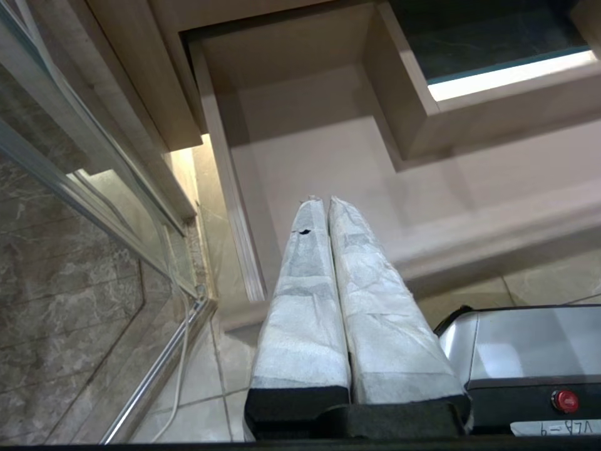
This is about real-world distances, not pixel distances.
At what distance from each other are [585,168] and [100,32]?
2.176 feet

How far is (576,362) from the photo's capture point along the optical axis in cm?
51.1

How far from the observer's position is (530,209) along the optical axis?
0.572 metres

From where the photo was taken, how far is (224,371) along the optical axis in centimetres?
72.1

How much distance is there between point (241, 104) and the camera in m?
0.631

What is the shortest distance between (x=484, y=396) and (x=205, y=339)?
18.67 inches

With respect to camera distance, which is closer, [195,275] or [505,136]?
[505,136]

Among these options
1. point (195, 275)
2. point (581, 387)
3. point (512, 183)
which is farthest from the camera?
point (195, 275)

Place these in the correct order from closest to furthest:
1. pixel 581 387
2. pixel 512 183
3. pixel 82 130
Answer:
pixel 82 130, pixel 581 387, pixel 512 183

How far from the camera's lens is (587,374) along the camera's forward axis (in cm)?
50.6

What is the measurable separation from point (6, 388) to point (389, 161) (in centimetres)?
74.9

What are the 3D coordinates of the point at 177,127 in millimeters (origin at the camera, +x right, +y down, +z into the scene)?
(-189, -149, 615)

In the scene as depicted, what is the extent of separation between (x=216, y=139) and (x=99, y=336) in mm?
473

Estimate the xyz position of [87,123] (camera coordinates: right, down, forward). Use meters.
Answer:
(-0.217, -0.103, 0.405)

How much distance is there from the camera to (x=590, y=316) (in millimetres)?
530

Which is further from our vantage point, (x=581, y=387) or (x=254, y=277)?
(x=581, y=387)

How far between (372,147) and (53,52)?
1.360ft

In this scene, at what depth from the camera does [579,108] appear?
0.599m

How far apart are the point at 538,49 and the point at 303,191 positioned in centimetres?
51.2

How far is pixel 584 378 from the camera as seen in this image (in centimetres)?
50.5

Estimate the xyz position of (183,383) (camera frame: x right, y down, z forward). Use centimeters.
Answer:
(-20.9, 28.3, 70.5)

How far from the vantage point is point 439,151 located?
0.599m

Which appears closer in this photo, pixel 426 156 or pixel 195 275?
pixel 426 156
